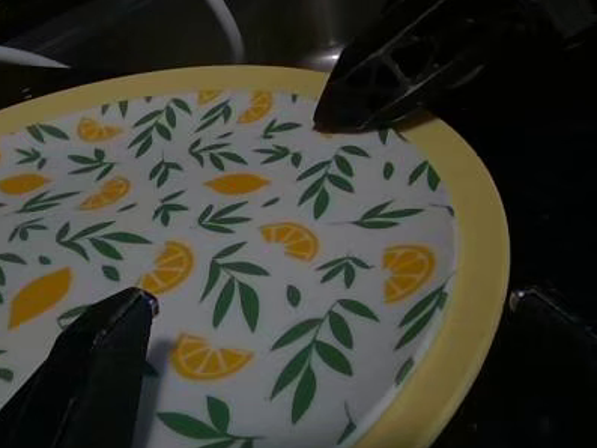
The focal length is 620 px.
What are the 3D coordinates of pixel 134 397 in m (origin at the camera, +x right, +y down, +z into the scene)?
(-0.027, 0.029, 0.102)

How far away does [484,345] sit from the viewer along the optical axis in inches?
4.14

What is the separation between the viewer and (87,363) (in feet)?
0.275

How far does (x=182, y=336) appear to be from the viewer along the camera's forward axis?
0.132 metres

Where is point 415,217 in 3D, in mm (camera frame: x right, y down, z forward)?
(27, -2, 142)

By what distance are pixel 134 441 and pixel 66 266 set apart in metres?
0.065

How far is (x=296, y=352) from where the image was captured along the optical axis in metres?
0.121

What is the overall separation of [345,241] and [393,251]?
0.54 inches

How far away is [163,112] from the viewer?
0.221m

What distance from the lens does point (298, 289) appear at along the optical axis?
0.444 ft

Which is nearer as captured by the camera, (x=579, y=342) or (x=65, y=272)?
(x=579, y=342)

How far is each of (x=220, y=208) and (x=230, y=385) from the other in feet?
0.210

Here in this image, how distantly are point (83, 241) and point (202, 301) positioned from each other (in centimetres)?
4.9

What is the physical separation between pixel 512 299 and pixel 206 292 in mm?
68

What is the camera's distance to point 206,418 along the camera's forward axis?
113mm

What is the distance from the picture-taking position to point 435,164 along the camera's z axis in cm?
15.4

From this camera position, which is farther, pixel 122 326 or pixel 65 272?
pixel 65 272

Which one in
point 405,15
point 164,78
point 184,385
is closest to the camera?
point 184,385

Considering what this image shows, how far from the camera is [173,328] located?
13.4 centimetres

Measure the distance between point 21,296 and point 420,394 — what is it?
10.3 cm

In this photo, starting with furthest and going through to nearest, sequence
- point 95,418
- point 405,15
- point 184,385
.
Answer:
1. point 405,15
2. point 184,385
3. point 95,418

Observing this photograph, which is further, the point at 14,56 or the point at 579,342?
the point at 14,56

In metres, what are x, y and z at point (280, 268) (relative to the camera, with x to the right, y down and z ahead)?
(-0.004, 0.010, 0.143)
